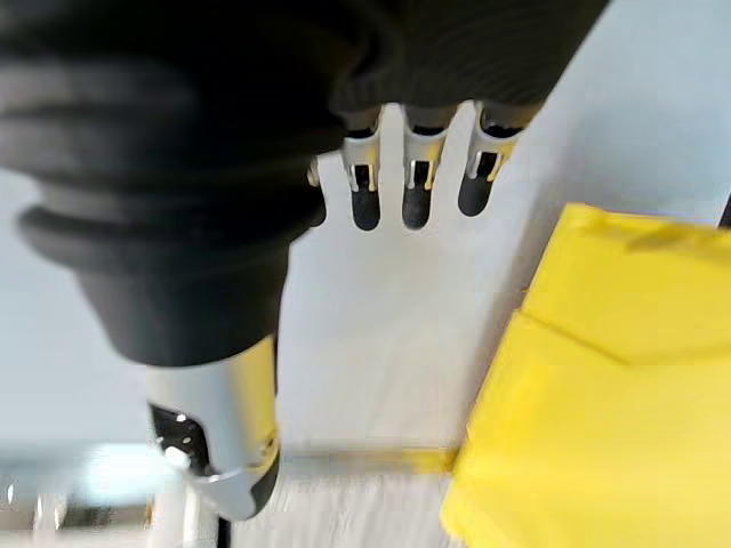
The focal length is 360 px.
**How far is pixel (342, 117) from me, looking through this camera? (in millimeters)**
65 millimeters

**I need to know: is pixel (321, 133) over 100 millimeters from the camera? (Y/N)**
N

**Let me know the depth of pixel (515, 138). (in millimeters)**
154 millimeters

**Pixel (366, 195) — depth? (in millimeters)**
207 millimeters

